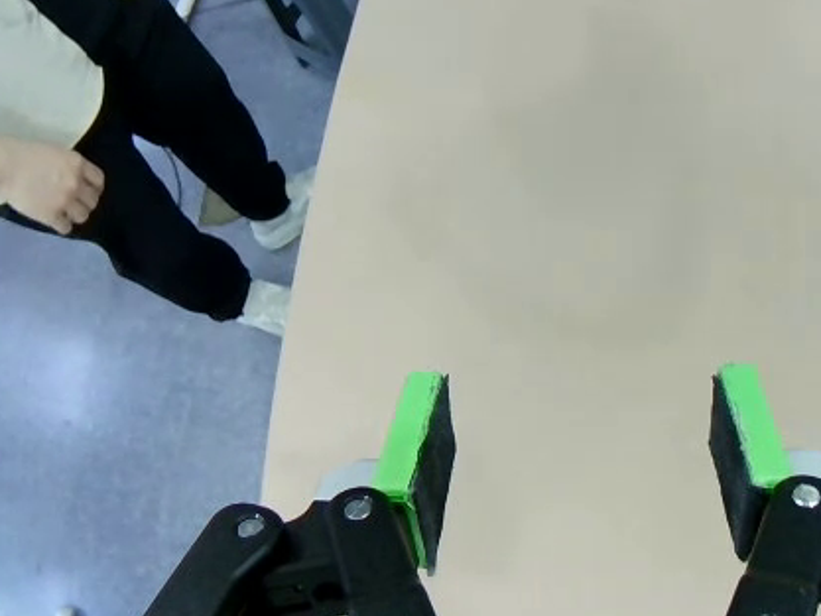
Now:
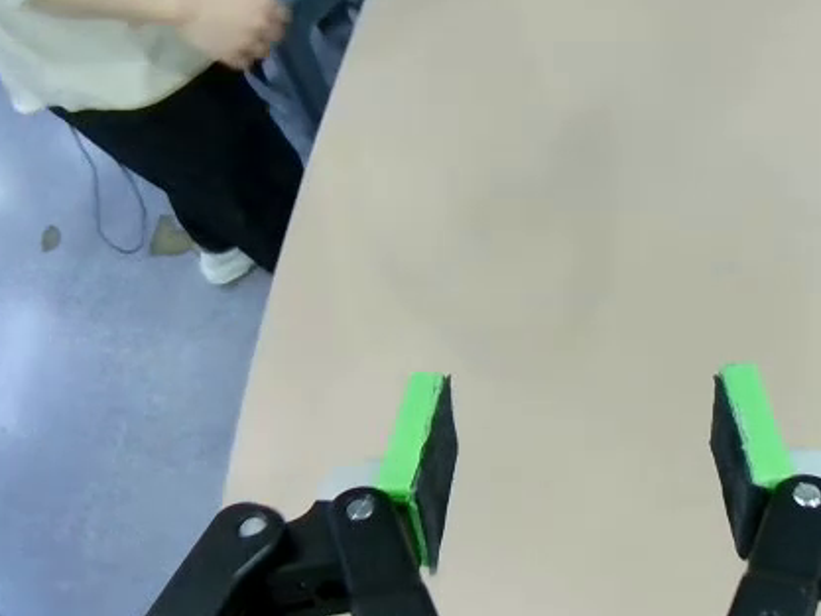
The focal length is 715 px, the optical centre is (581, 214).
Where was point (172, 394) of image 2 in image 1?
[234, 365]
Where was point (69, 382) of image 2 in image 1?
[130, 365]
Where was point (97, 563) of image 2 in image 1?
[170, 544]
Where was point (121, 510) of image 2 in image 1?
[190, 488]
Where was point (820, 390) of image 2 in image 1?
out of view
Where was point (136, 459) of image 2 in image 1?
[203, 435]
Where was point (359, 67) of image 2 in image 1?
out of view
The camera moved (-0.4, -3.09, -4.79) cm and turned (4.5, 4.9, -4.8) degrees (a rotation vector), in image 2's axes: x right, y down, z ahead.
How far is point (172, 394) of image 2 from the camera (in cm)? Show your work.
Same point in image 1: (234, 365)
Lens distortion: too large to triangulate
Depth by eye ≈ 140.6 cm
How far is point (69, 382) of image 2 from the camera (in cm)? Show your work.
Same point in image 1: (130, 365)
Lens distortion: too large to triangulate
Depth by eye ≈ 142.0 cm
